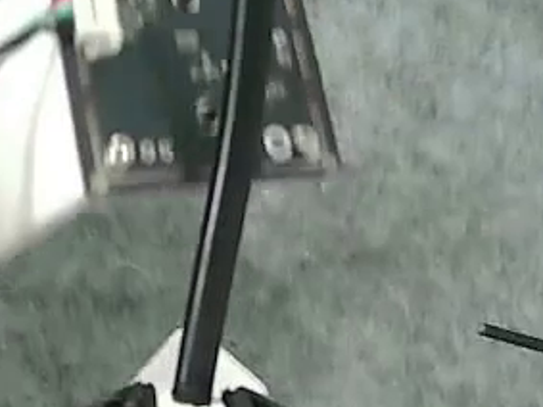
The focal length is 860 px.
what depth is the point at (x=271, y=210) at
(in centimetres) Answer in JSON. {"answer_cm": 25.4}
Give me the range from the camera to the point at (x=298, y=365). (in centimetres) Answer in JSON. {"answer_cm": 24.2}
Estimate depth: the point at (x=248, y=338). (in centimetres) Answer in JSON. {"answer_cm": 24.3}
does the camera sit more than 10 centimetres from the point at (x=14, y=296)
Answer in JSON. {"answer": true}
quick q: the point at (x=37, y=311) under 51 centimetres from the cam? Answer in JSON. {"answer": true}
